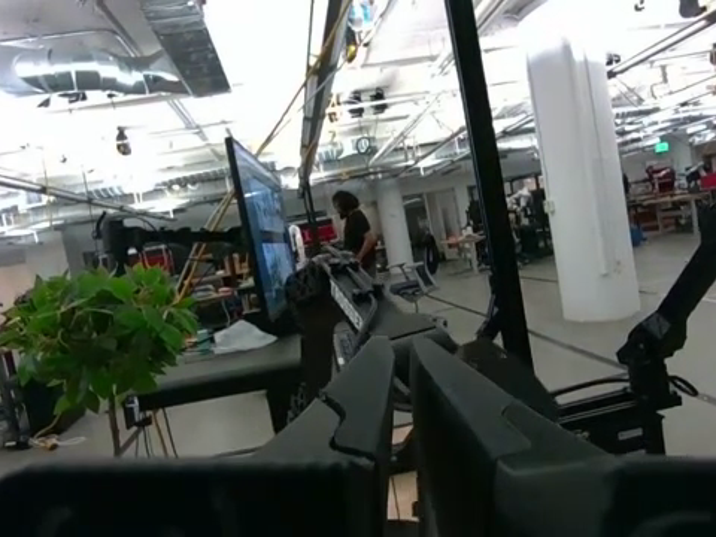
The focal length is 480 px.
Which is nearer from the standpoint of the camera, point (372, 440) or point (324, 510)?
point (324, 510)

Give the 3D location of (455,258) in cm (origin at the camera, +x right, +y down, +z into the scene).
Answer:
(99.9, -9.8, 495.9)

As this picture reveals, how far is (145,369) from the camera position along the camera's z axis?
0.579m

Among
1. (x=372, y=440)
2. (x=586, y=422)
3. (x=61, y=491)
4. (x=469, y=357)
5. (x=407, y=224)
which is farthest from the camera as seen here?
(x=407, y=224)

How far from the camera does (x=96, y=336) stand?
0.559 metres

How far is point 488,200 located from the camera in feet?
2.564

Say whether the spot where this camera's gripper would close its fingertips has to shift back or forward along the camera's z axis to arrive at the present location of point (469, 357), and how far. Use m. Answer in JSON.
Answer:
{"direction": "forward", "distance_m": 0.205}

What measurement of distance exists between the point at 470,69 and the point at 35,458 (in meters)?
4.007

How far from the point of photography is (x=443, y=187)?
499.2 centimetres

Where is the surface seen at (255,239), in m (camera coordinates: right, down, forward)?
(-0.231, -0.066, 1.096)

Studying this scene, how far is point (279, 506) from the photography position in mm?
35

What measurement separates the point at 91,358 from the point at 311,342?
0.263 metres

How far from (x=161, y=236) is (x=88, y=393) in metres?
0.718

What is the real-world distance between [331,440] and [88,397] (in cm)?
60.5

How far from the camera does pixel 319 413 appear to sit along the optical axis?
70 millimetres

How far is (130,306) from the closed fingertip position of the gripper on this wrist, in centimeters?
54.3

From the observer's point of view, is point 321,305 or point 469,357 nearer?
point 469,357

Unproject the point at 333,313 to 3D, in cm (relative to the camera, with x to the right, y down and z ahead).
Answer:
(-3.2, 5.9, 62.5)

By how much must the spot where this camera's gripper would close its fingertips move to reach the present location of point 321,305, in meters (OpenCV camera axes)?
(-0.056, 0.026, 0.498)

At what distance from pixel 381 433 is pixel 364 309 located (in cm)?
39.5

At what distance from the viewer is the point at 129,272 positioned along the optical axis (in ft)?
1.996

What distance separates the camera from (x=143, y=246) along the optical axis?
1182mm

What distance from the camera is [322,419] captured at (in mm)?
67

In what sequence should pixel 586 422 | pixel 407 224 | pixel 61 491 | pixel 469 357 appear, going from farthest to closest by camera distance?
pixel 407 224
pixel 586 422
pixel 469 357
pixel 61 491

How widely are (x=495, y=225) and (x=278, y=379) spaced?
56.6 cm

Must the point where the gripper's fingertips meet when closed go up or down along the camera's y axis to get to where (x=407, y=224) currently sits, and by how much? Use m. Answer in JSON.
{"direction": "up", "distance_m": 0.471}
